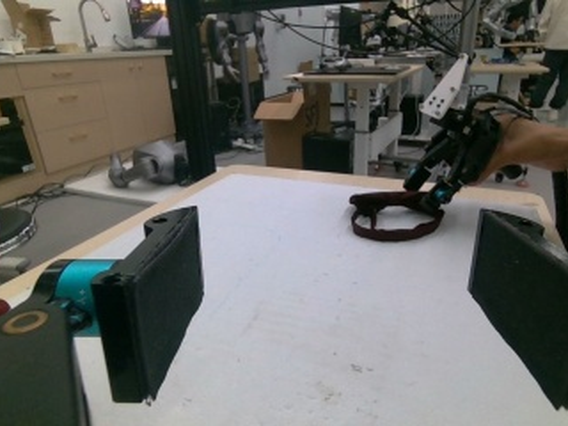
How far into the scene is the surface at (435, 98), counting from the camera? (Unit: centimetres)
It's 45.8 cm away.
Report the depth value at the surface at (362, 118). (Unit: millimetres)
Depth: 2103 mm.
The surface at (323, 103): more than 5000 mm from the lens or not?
No
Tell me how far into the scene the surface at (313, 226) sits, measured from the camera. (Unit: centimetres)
I'd say 50.4 cm.
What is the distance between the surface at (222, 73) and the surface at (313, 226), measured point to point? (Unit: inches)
It comes to 138.2 in.
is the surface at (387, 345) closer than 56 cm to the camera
Yes
